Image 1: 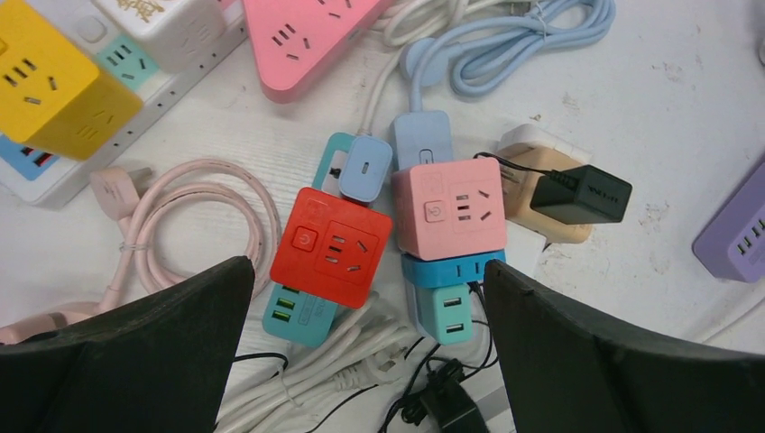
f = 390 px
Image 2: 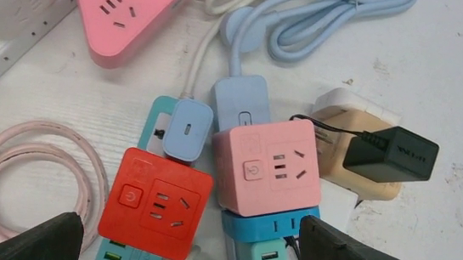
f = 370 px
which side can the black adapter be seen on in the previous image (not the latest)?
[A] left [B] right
[B] right

